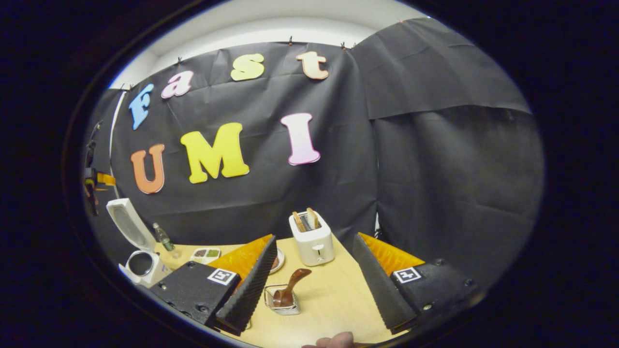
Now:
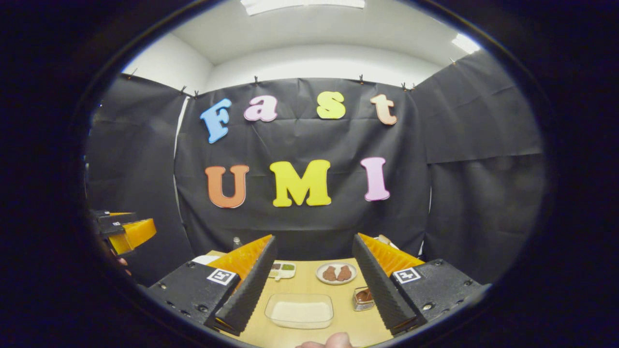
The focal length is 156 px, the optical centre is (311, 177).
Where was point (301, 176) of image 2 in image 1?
[211, 144]
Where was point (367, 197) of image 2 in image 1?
[292, 160]
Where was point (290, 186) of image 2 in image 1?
[202, 158]
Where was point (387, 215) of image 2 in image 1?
[324, 183]
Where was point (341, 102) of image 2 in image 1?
[260, 62]
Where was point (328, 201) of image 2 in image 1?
[245, 169]
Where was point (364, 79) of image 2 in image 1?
[294, 40]
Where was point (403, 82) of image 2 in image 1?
[342, 42]
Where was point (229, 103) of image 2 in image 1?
[152, 87]
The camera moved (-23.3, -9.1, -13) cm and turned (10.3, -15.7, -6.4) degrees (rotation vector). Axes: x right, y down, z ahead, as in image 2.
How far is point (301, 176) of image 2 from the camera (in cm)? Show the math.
Same point in image 1: (211, 144)
Lens distortion: too large to triangulate
Estimated depth: about 93.7 cm
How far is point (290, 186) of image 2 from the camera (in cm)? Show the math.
Same point in image 1: (202, 158)
Lens distortion: too large to triangulate
Estimated depth: about 92.5 cm
